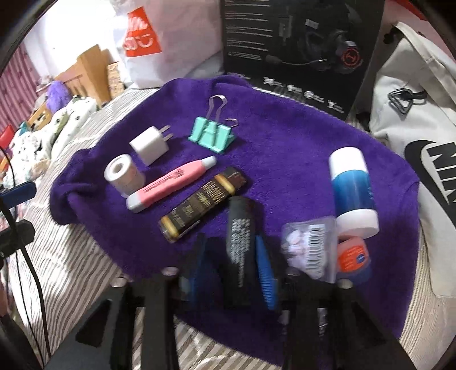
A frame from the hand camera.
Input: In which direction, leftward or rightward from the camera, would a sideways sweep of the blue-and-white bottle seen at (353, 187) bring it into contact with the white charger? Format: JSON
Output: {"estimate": "leftward"}
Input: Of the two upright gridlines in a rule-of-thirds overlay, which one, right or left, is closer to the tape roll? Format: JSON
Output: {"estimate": "left"}
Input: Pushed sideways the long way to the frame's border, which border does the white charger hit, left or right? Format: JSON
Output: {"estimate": "right"}
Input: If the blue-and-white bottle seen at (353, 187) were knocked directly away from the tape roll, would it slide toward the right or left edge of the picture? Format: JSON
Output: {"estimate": "right"}
